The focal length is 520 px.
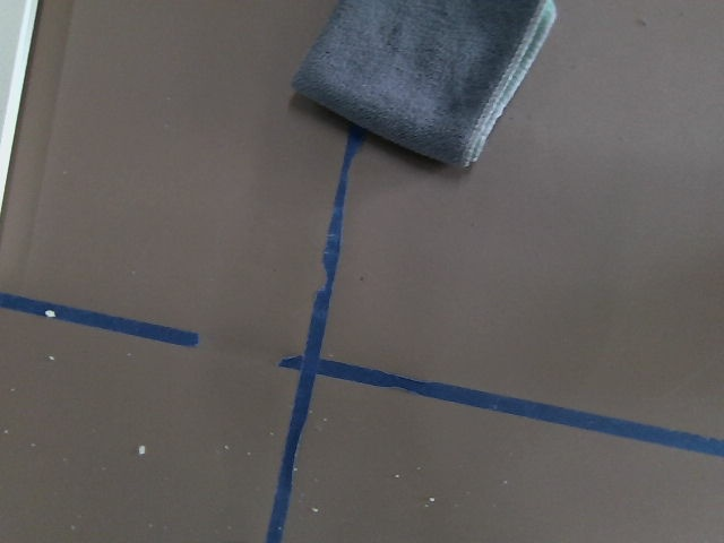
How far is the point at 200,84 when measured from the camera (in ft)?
1.091

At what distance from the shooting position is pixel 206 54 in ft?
1.091

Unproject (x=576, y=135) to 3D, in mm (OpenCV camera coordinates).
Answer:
(126, -80, 309)

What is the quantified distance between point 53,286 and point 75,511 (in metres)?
0.145

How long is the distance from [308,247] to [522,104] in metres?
0.154

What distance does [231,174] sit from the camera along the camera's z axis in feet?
1.080

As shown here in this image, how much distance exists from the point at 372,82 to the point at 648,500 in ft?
0.944

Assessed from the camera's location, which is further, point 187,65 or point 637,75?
point 187,65

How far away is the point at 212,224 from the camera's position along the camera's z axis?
32.9 centimetres

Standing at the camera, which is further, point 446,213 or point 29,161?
point 29,161

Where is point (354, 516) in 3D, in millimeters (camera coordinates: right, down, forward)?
(-5, 149, 316)

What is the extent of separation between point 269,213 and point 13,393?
20.7cm

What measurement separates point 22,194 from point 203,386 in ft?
0.575

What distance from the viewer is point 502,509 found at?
0.307m

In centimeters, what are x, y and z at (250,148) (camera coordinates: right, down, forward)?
(-7.1, -7.6, 32.8)

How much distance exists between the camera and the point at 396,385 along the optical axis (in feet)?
1.034

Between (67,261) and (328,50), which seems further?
(67,261)

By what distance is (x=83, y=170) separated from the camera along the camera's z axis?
339 mm

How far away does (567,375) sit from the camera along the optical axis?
305mm

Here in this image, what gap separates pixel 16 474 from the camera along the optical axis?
338 mm

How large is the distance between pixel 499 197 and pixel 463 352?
0.312 ft
